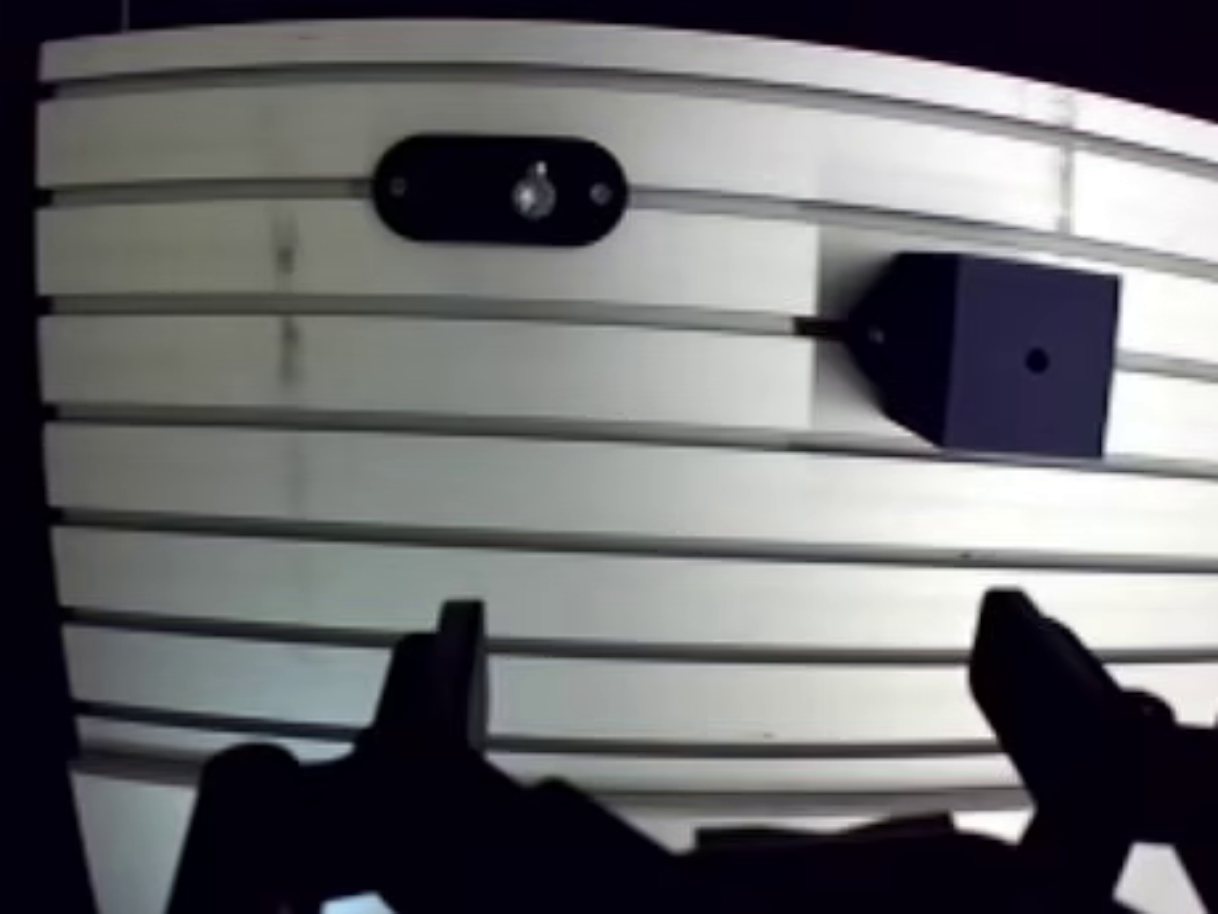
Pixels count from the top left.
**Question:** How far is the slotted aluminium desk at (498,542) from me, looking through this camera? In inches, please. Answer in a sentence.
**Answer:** The range from the camera to the slotted aluminium desk at (498,542) is 17.7 in.

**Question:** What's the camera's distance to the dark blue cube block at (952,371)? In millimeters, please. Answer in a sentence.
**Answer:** The estimated depth of the dark blue cube block at (952,371) from the camera is 357 mm.

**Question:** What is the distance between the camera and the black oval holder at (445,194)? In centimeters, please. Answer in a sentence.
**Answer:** In this image, the depth of the black oval holder at (445,194) is roughly 39.6 cm.

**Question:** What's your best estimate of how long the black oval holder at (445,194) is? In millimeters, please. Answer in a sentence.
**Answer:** The object referred to as the black oval holder at (445,194) is roughly 105 mm long.

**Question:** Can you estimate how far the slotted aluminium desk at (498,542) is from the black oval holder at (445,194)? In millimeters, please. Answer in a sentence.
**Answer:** The Euclidean distance from the black oval holder at (445,194) to the slotted aluminium desk at (498,542) measures 154 mm.

